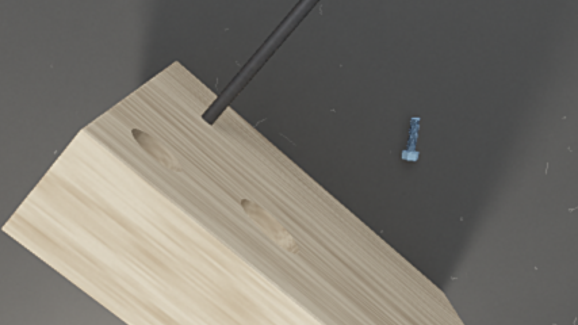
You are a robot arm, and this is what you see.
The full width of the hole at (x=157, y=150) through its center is 15mm.
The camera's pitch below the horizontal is 76 deg.
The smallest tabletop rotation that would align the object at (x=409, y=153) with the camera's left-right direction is 85 deg.
